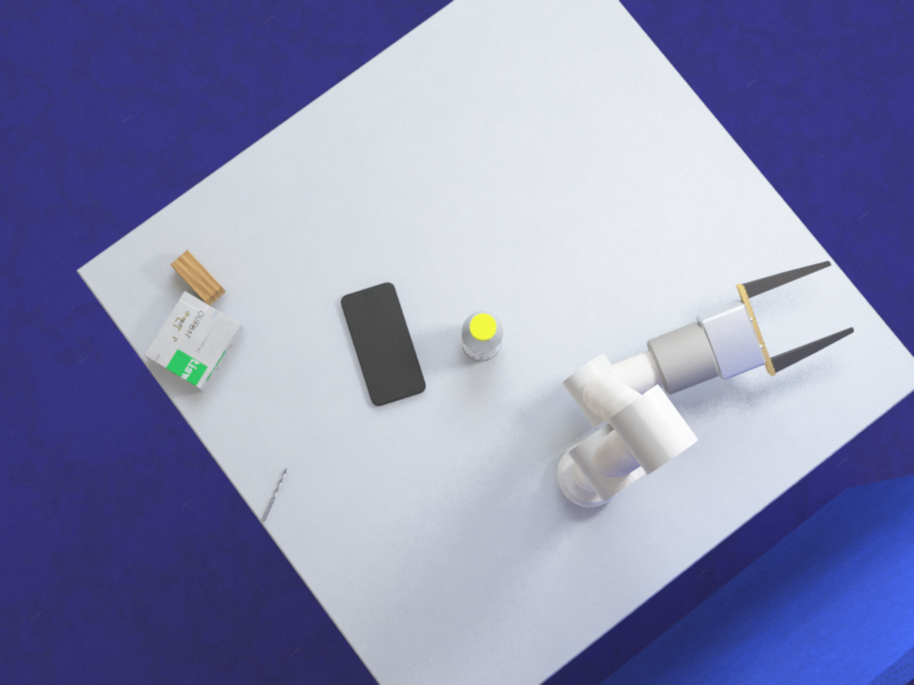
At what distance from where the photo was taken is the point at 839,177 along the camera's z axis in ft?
7.715

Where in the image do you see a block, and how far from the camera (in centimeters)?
[198,277], 161.4 centimeters

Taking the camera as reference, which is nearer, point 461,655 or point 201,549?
point 461,655

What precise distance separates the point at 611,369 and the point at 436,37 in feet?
1.604

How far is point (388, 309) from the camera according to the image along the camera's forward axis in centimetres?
162.9

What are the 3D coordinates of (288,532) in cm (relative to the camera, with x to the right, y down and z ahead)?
(-19.8, 22.3, 159.3)

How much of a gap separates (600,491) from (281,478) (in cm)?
40.9

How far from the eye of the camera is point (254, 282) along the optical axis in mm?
1643

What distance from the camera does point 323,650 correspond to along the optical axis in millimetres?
2214

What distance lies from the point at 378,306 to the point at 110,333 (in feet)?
2.736

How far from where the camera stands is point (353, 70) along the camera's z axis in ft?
7.811

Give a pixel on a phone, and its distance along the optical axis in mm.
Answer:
(383,343), 1622 mm

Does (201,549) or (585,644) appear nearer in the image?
(585,644)

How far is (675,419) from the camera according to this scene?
4.119 ft

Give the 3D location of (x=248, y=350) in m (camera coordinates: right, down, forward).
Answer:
(-0.250, 0.009, 1.629)

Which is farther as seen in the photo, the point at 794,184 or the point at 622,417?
the point at 794,184

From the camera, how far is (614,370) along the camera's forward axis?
5.007 ft

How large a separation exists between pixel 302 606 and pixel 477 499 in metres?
0.729

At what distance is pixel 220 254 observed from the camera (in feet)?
5.408
